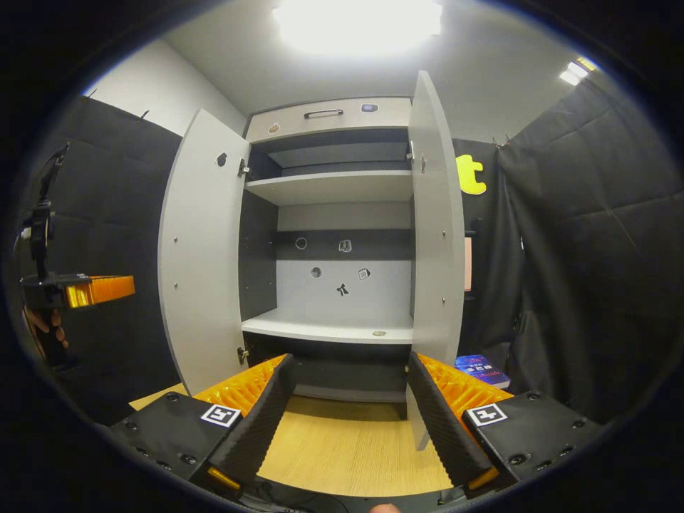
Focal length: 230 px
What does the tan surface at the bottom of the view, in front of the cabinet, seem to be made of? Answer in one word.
Wood

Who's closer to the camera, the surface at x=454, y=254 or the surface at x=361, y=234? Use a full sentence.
Between the surface at x=454, y=254 and the surface at x=361, y=234, the one that comes first in depth is the surface at x=454, y=254.

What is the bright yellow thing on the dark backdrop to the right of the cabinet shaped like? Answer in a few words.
A lowercase letter t

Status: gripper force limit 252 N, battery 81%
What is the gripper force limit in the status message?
The gripper force limit is 252 N.

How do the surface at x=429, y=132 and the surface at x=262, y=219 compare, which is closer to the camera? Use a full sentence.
In this photo, of the surface at x=429, y=132 and the surface at x=262, y=219, the one closer to the camera is the surface at x=429, y=132.

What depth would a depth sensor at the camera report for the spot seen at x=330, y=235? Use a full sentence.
The depth of the spot seen at x=330, y=235 is 27.6 inches.

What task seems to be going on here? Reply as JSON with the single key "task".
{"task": "opening or closing the cabinet doors"}

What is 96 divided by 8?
96 divided by 8 is 12.

